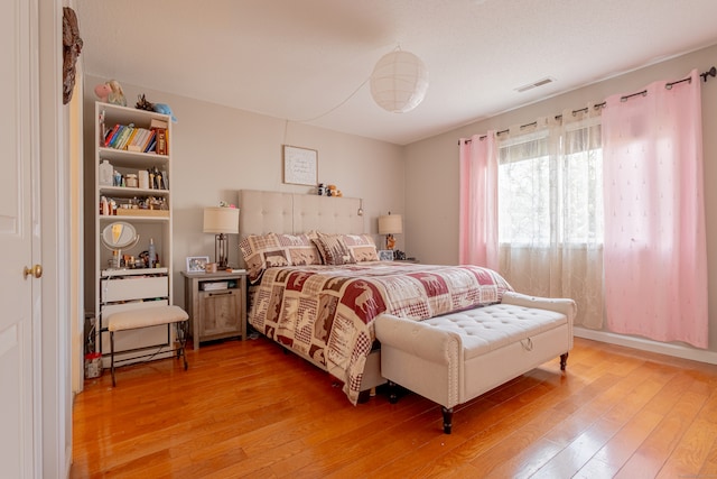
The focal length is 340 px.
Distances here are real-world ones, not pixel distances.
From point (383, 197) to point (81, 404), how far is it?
4011 millimetres

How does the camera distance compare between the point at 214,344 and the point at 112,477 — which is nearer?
the point at 112,477

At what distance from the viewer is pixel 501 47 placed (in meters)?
2.59

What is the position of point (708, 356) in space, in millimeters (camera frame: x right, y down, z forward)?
(2687, 894, 2584)

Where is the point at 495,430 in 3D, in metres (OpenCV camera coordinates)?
(0.71, 0.98, 1.73)

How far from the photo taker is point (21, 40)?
2.81ft

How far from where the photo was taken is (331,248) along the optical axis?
362 cm

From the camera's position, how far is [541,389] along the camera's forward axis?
7.18ft

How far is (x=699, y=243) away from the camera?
2.56 metres

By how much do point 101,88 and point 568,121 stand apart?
4177 millimetres

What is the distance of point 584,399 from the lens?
2.04 metres

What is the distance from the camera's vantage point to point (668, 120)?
2723 millimetres

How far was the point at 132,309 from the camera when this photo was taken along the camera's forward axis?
2.65 m

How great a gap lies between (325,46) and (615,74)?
2.60 metres

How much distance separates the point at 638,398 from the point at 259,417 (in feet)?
7.37

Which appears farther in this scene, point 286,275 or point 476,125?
point 476,125

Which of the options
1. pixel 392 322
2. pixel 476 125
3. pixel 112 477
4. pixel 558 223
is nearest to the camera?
pixel 112 477

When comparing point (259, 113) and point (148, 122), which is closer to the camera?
point (148, 122)

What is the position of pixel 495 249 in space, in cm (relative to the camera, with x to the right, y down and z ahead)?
(160, 12, 394)

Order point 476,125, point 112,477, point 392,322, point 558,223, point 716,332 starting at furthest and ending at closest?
point 476,125
point 558,223
point 716,332
point 392,322
point 112,477

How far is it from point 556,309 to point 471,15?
7.01ft

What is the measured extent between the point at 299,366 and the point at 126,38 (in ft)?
8.98

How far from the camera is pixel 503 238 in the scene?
3932 millimetres
